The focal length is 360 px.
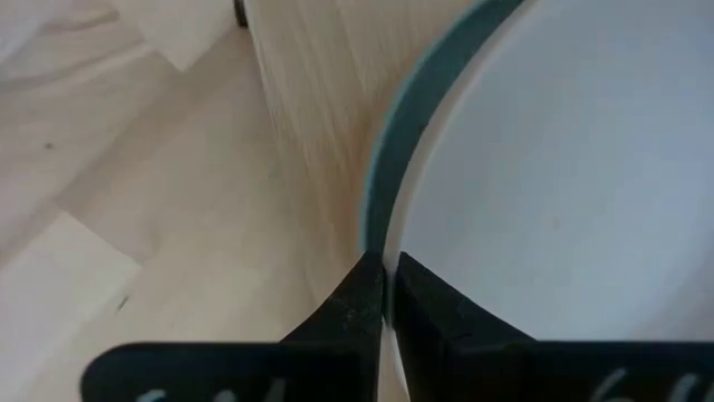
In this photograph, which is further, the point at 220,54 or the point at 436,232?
the point at 220,54

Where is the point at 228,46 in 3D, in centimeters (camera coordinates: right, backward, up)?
(-5.6, -16.1, 7.0)

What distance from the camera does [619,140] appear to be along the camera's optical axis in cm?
12.9

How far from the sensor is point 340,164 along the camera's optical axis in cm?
18.4

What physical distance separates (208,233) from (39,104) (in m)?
0.09

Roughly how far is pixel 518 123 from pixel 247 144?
11.8 centimetres

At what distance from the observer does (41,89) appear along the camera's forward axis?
5.81 inches

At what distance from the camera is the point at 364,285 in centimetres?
8.1

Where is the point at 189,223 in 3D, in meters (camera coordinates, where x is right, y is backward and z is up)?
(-0.079, -0.174, -0.010)

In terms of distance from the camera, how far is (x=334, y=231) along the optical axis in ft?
0.63

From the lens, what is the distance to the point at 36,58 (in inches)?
5.70

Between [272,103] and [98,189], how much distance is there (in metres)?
0.09

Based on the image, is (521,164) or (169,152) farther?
(169,152)

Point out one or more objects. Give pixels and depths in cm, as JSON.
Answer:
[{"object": "grey plate", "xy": [558, 190], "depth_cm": 13.0}]

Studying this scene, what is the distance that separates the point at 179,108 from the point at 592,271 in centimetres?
18.8

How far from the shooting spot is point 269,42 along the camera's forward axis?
162mm

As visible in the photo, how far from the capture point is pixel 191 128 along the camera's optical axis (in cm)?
16.5

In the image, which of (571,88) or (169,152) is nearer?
(571,88)
